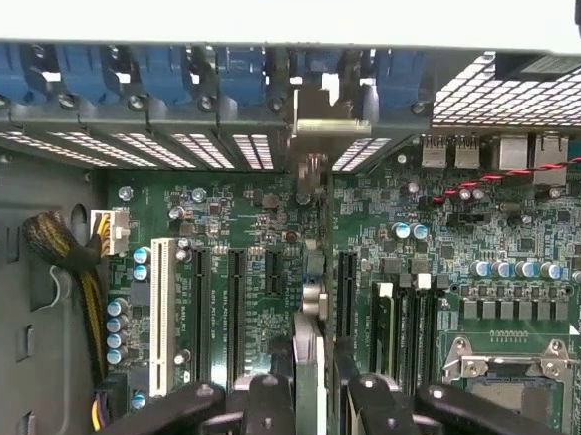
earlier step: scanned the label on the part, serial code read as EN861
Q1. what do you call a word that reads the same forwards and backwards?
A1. it's called a palindrome.

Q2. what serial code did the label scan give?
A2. EN861

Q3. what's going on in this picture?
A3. it's a view down into an open computer case with a green circuit board, several slots and a dark gripper reaching in from the bottom.

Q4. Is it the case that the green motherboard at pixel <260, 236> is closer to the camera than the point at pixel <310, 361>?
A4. No.

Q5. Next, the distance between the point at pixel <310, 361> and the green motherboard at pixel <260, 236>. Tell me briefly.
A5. Roughly 4.0 inches in a straight line.

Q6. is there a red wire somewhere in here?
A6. yes, on the right

